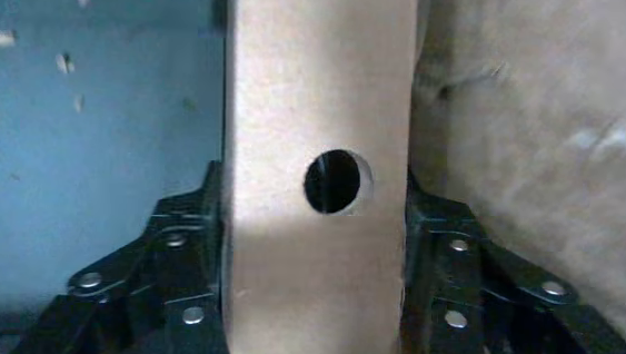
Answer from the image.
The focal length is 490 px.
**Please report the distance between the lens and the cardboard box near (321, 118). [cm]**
12.4 cm

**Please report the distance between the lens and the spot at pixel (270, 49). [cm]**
12.0 cm

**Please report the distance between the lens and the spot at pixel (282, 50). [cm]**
12.1 cm

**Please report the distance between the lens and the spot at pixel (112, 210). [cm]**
27.6 cm

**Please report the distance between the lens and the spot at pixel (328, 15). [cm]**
12.3 cm

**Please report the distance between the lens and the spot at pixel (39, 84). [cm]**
25.2 cm

